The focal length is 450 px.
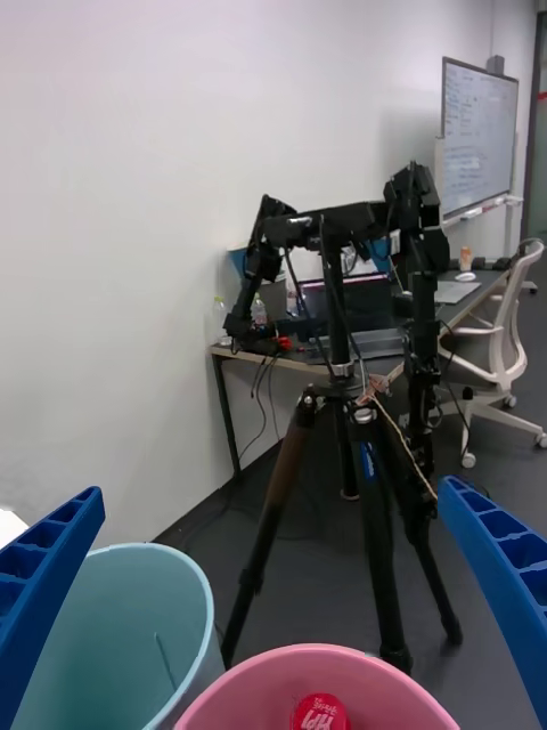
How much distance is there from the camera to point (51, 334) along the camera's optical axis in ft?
4.489

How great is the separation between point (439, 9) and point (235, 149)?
2.351 meters

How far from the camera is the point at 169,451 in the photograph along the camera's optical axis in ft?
5.869

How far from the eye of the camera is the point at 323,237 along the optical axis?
652mm

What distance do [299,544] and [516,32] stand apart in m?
5.249

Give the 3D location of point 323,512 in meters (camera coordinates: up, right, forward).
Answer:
(-0.597, 0.225, 1.854)

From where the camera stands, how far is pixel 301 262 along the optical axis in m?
2.216

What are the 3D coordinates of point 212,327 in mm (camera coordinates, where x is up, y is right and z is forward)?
(168, -232, 1854)

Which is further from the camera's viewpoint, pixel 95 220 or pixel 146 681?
pixel 95 220

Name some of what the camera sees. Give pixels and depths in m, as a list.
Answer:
- pink bin (268, 673): 0.267 m
- office chair (501, 343): 1.897 m

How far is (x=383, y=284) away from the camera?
1.715 metres

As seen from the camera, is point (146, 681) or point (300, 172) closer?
point (146, 681)

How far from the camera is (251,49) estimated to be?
5.857 feet

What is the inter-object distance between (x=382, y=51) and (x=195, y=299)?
1976 millimetres

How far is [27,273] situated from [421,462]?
3.875 ft

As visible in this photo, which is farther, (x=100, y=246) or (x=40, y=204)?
(x=100, y=246)

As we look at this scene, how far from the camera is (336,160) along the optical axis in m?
2.341

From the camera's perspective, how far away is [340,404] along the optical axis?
0.742 metres
